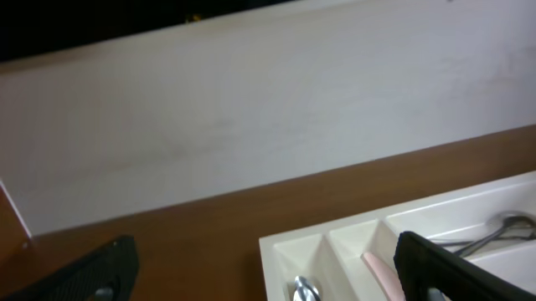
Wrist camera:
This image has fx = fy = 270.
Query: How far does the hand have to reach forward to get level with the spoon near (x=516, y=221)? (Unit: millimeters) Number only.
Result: 221
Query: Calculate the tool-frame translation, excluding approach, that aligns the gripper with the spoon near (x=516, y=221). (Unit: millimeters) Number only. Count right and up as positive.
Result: (+341, -178)
